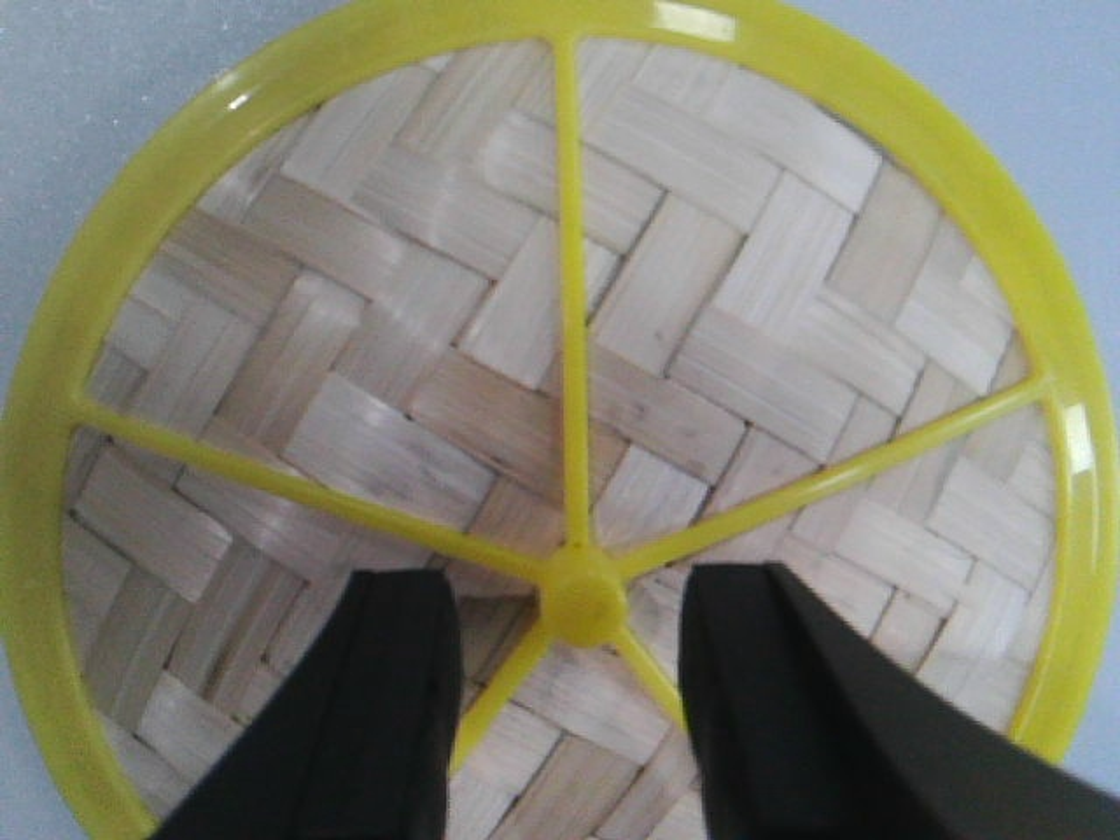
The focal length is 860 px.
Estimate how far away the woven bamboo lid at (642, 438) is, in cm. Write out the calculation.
Physical size ≈ 18.6 cm
Endpoints: (74, 438), (1052, 438)
Apparent size = 1052 − 74 = 978 px
Depth = focal length × physical size / apparent size = 860 × 18.6 / 978 = 16.4 cm
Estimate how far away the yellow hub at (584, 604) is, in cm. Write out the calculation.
Physical size ≈ 1.6 cm
Endpoints: (584, 546), (584, 646)
Apparent size = 646 − 546 = 100 px
Depth = focal length × physical size / apparent size = 860 × 1.6 / 100 = 13.8 cm
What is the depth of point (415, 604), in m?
0.104
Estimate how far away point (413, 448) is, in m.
0.149
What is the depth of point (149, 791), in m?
0.165
